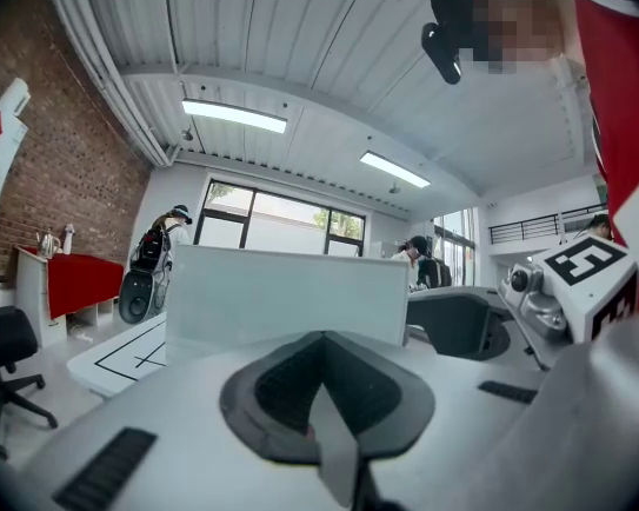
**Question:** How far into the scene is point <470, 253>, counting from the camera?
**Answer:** Close to 4886 mm.

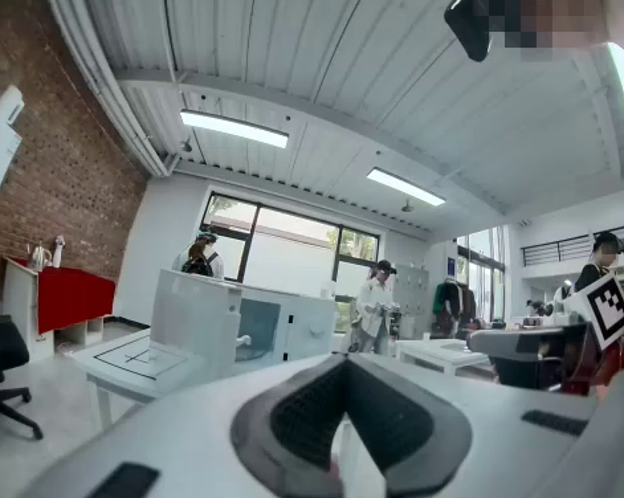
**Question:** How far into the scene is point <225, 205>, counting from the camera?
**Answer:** Close to 3623 mm.

